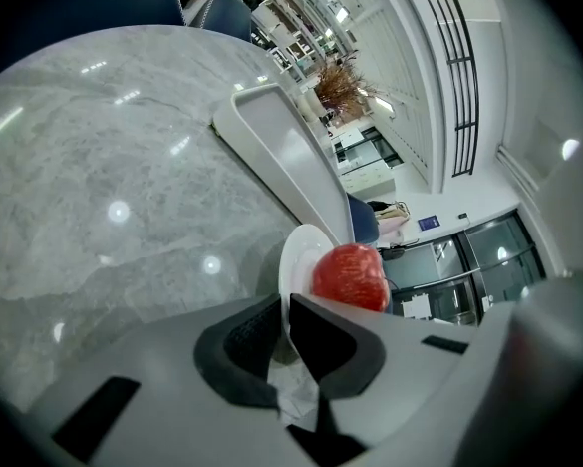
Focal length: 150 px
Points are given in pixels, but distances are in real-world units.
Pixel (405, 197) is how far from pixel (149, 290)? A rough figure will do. In the real scene, pixel (149, 290) and pixel (405, 197) are separated by 4.1m, point to point.
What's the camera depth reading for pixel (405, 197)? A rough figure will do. From the viewpoint of this photo, pixel (405, 197) is 3.0m away.
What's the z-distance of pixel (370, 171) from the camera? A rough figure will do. The distance between the lens and pixel (370, 171) is 3.4m.
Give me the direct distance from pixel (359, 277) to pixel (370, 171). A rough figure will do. The estimated distance from pixel (370, 171) to pixel (359, 277) is 4.2m.
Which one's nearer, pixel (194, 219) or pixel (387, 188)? Comparing pixel (194, 219) and pixel (387, 188), the smaller distance from the camera belongs to pixel (194, 219).
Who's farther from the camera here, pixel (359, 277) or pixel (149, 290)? In this photo, of pixel (359, 277) and pixel (149, 290), the more distant one is pixel (359, 277).
